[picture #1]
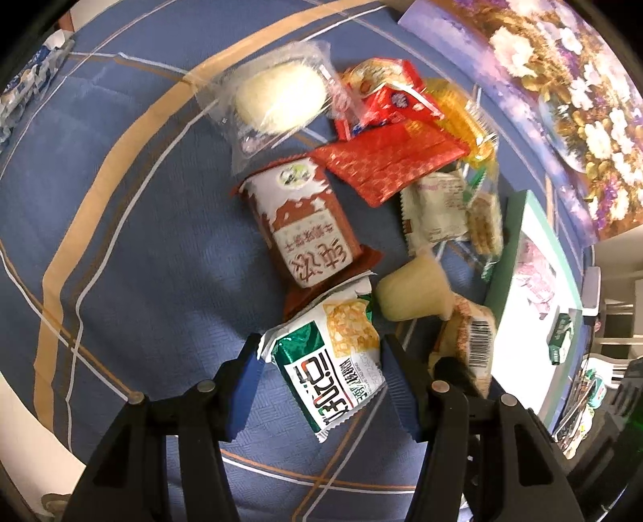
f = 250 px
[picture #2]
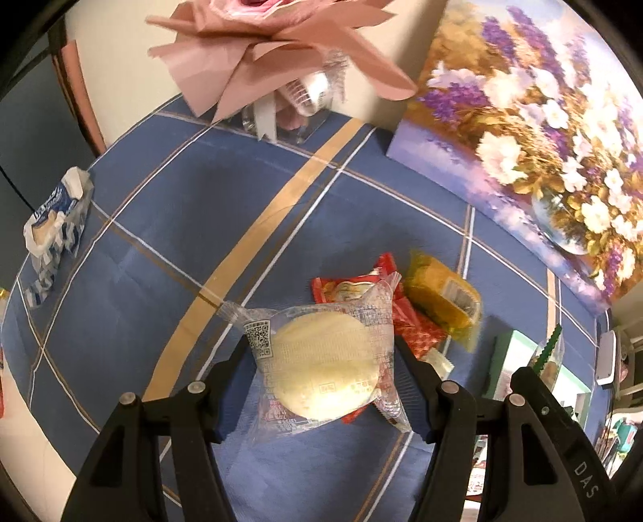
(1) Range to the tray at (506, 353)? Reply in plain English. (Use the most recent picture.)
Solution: 0.201 metres or so.
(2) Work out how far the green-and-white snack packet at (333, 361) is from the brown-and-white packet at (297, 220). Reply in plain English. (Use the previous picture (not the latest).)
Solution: approx 0.064 metres
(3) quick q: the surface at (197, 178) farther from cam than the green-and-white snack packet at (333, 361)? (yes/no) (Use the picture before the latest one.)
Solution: yes
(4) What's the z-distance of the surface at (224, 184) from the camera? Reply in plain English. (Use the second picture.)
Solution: Approximately 0.280 metres.
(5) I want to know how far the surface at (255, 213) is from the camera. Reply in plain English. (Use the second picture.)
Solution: Maybe 0.267 metres.
